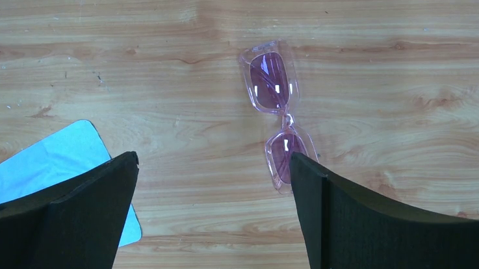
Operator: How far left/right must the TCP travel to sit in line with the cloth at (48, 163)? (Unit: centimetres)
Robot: 17.7 cm left to line up with the cloth at (48, 163).
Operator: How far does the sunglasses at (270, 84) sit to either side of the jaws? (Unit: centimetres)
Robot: 5.2 cm right to line up with the sunglasses at (270, 84).
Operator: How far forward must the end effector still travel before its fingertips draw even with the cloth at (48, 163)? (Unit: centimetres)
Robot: 7.3 cm or so.
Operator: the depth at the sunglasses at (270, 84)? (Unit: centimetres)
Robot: Approximately 27.6 cm.
